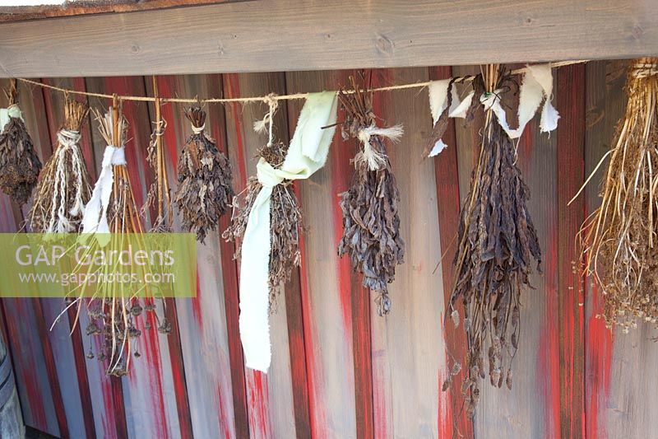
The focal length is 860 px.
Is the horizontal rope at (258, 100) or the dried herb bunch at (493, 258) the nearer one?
The dried herb bunch.
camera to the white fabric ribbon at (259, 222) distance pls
2.02 meters.
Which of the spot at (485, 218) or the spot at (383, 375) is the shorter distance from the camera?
The spot at (485, 218).
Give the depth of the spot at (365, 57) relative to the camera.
1.70 meters.
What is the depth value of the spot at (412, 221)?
2.16 meters.
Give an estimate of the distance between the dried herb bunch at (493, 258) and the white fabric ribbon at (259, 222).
0.57 meters.
